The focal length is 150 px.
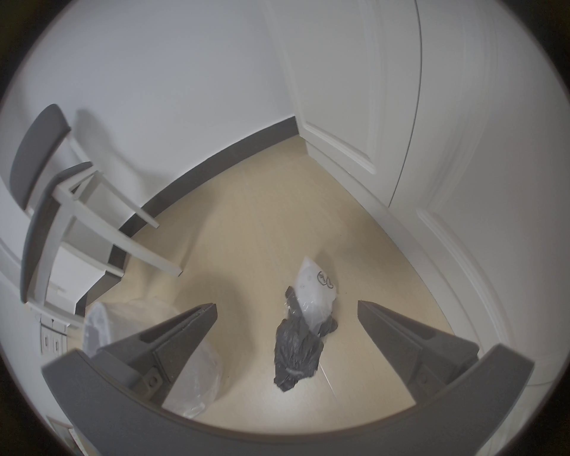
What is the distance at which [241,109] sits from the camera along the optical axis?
51.5cm

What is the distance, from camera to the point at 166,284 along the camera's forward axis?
418 millimetres

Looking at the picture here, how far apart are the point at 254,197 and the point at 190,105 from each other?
1.473 feet

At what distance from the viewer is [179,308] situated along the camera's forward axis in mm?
360

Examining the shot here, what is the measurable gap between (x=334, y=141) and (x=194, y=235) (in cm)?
52.4

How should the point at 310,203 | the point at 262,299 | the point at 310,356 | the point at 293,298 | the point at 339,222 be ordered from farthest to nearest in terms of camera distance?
the point at 310,203
the point at 339,222
the point at 262,299
the point at 293,298
the point at 310,356

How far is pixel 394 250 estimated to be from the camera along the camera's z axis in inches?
11.67

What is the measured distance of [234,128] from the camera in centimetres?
56.3

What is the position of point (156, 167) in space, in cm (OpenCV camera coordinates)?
(-57.3, -27.3, 53.3)

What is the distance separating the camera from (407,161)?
6.46 inches

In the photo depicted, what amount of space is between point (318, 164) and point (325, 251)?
32.9 centimetres

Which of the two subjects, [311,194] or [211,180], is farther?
[211,180]

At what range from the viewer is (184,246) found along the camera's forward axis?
0.488 m

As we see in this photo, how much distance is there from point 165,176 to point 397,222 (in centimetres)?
86.9

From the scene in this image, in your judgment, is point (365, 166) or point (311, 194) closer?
point (365, 166)

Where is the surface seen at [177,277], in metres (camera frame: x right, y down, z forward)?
(-0.346, 0.156, 0.423)

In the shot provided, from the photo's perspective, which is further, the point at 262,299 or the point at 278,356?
the point at 262,299

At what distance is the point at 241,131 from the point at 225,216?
1.287 feet

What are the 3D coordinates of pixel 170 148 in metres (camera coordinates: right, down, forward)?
(-0.482, -0.340, 0.508)

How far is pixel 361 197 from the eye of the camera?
0.357 meters

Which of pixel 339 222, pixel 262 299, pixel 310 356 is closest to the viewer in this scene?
pixel 310 356

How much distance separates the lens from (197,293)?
37.4 cm

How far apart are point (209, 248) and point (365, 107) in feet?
1.669
